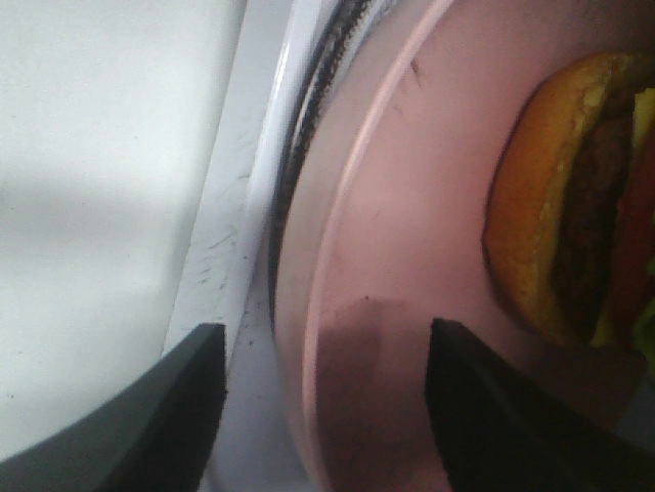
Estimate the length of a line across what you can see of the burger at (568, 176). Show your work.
Physical size: about 9.1 cm
Edges: (568, 66), (568, 343)
Size in the image = 343 - 66 = 277 px
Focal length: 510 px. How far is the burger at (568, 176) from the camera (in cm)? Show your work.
Depth = focal length * physical size / size in the image = 510 * 9.1 / 277 = 16.8 cm
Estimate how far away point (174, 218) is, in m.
0.173
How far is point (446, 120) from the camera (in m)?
0.155
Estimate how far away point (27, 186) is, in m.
0.145
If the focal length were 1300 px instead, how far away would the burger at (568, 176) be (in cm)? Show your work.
Depth = focal length * physical size / size in the image = 1300 * 9.1 / 277 = 42.7 cm
